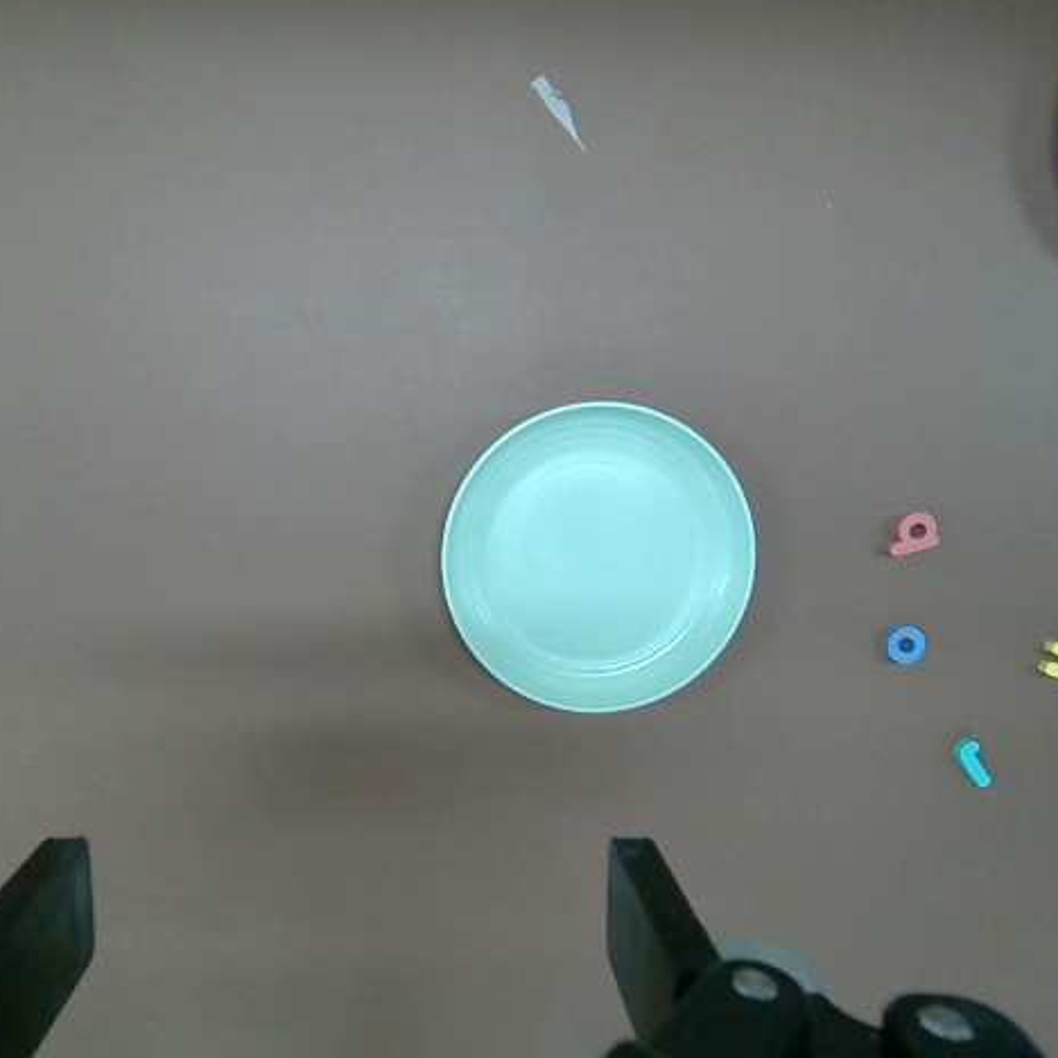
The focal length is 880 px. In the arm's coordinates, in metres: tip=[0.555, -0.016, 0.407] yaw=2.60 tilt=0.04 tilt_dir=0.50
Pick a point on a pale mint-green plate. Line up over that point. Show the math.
Pale mint-green plate: pixel (597, 548)
Spot straight below the gripper: (405, 542)
Offset right in the image ≈ 0.126 m
Offset up in the image ≈ -0.005 m
Image right, in the arm's axes = (cos(yaw), sin(yaw)) = (cos(2.60), sin(2.60)) = (-0.857, 0.516)
Image up, in the arm's axes = (-sin(yaw), cos(yaw)) = (-0.516, -0.857)
Move = offset right × image right + offset up × image up = 0.126 × (-0.857, 0.516) + (-0.005) × (-0.516, -0.857) = (-0.105, 0.069) m
Target = tip + move = (0.555, -0.016) + (-0.105, 0.069) = (0.450, 0.053) m
Length of the move = √((-0.105)² + 0.069²) = 0.126 m
Already lined up (within 0.02 m)? 0.126 ≥ 0.02, so no
